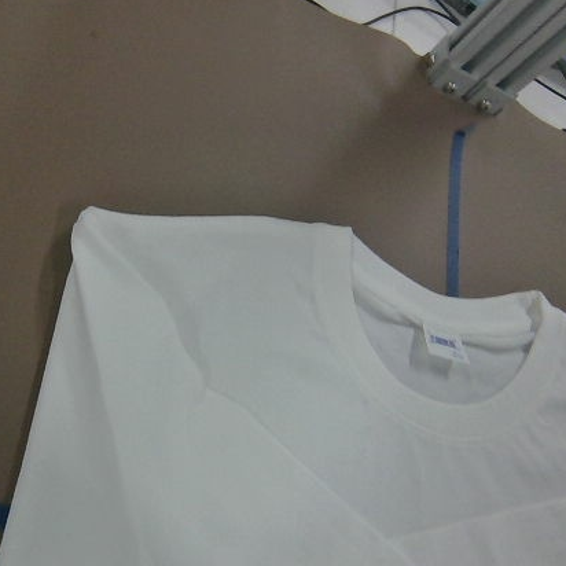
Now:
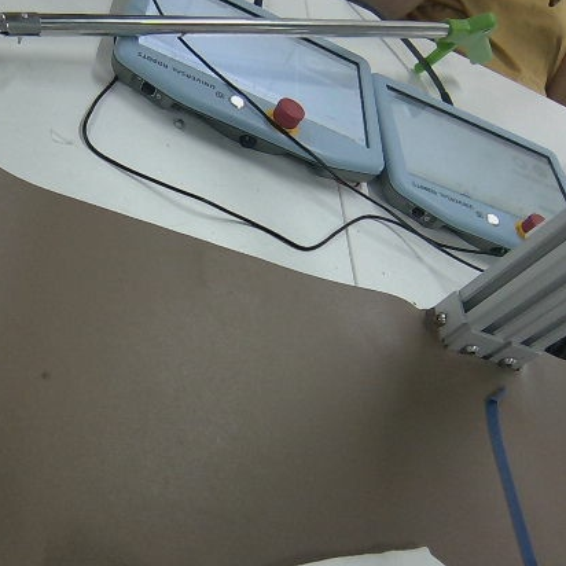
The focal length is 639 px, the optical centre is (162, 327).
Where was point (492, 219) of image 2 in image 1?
hidden
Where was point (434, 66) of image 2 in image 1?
out of view
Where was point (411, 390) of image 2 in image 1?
[386, 114]
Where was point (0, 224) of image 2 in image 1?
out of view
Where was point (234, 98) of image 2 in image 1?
out of view
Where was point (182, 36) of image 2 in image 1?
out of view
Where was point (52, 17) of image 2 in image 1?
out of view
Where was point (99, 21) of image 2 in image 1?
out of view
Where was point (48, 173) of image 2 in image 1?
out of view
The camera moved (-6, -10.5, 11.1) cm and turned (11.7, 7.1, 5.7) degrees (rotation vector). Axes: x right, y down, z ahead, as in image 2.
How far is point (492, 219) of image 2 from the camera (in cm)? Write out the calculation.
Match in image 1: hidden, so can't triangulate
Estimated depth ≈ 68.8 cm
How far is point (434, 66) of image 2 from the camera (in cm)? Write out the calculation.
Match in image 1: out of view, so can't triangulate
Estimated depth ≈ 92.9 cm
